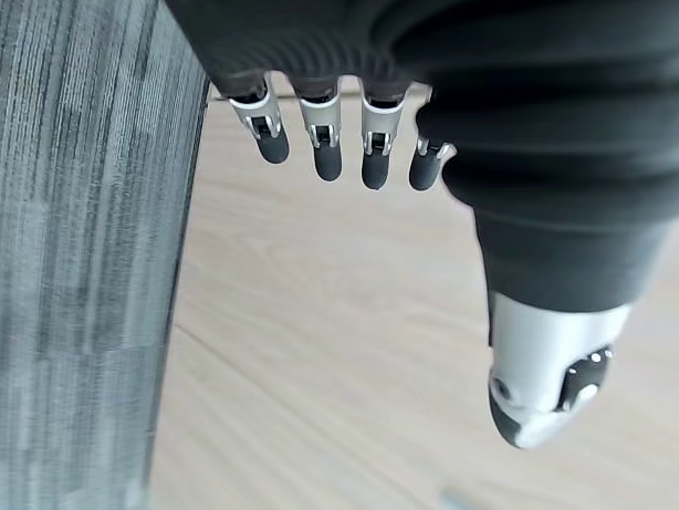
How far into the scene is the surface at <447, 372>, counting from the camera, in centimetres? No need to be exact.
35 cm.
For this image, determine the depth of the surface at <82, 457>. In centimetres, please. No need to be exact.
68 cm.
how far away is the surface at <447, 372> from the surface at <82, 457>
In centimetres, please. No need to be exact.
76 cm.
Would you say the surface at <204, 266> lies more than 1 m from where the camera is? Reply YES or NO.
NO.
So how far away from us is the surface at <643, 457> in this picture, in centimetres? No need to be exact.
25 cm.
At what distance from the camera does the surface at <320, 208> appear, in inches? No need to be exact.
18 in.
